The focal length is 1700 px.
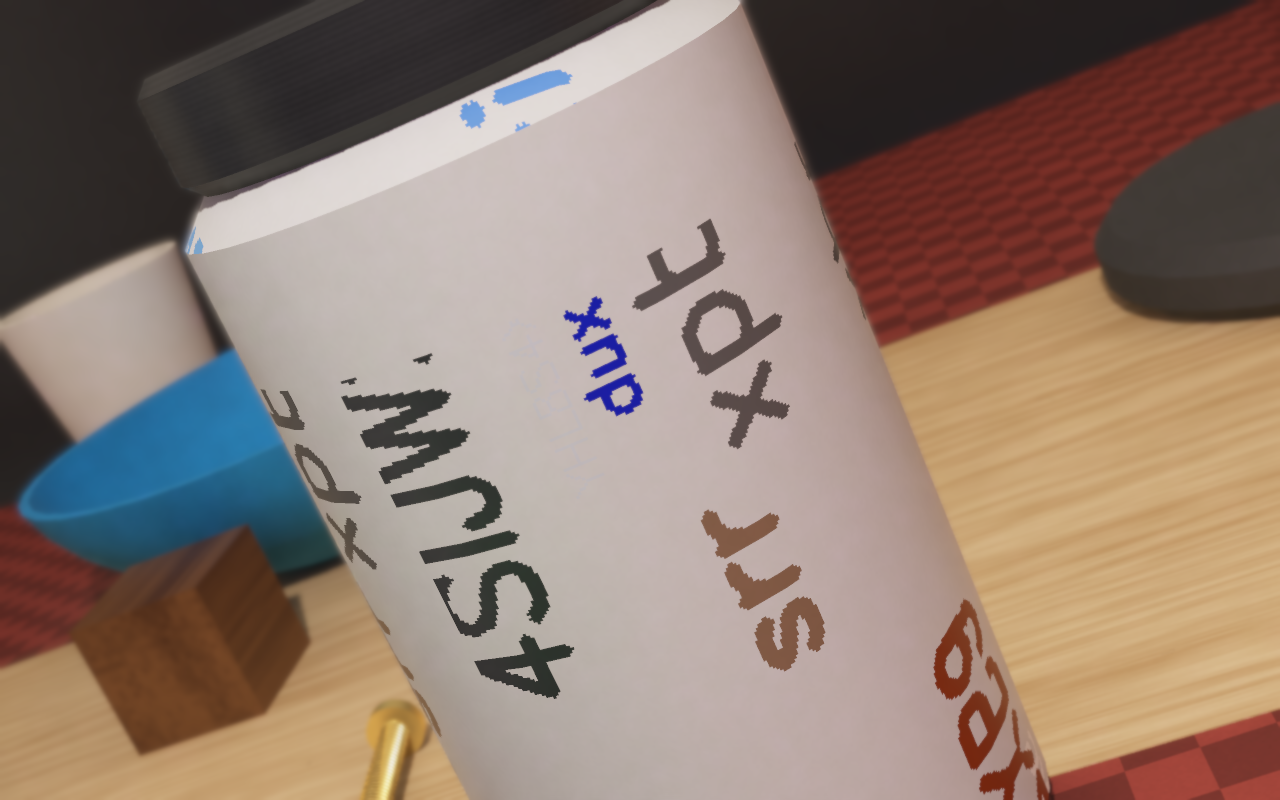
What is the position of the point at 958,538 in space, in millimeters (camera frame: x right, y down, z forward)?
(61, 26, 324)

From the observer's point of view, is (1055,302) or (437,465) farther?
(1055,302)

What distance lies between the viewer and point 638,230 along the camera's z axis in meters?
0.181

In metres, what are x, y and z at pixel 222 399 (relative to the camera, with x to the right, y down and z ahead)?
(-0.140, 0.000, 0.571)

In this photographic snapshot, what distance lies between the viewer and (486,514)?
18.7 cm

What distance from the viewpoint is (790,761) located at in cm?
19.6

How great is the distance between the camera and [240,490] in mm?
421

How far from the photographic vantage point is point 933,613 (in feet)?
0.678

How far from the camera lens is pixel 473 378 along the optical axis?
0.181 m

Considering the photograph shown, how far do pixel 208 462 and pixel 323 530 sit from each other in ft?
0.423

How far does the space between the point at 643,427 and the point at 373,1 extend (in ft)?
0.173

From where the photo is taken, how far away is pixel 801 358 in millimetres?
193

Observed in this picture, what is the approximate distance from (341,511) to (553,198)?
0.161 ft

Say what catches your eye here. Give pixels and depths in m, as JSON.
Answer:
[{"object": "bolt", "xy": [391, 745], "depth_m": 0.324}]

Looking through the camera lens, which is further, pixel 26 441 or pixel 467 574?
pixel 26 441

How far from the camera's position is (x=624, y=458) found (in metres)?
0.184

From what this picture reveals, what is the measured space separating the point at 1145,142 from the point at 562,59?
386 mm
